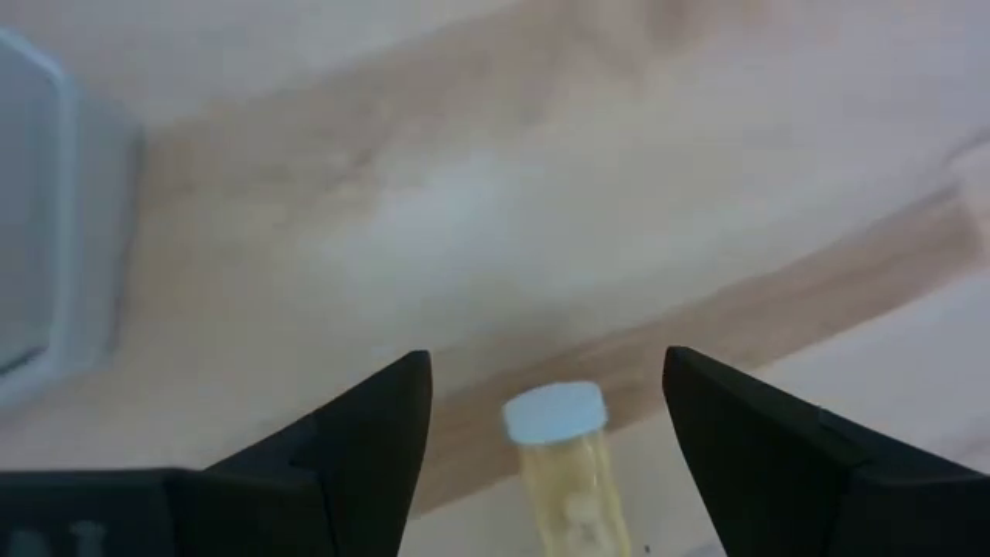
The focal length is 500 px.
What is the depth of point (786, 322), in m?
0.16
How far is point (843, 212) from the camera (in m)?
0.16
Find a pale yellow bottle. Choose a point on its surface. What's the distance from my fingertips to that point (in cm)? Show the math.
Where the fingertips would meet: pixel (546, 371), depth ≈ 11.0 cm
Pale yellow bottle: pixel (560, 449), depth ≈ 13.5 cm
Ahead = object depth - fingertip depth = 13.5 - 11.0 = 2.5 cm
Right of the fingertips ≈ 0.6 cm
Down from the fingertips ≈ 2.6 cm
Total distance = sqrt(ahead^2 + right^2 + down^2) = sqrt(2.5^2 + 0.6^2 + 2.6^2) = 3.7 cm
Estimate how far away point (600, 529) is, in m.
0.14
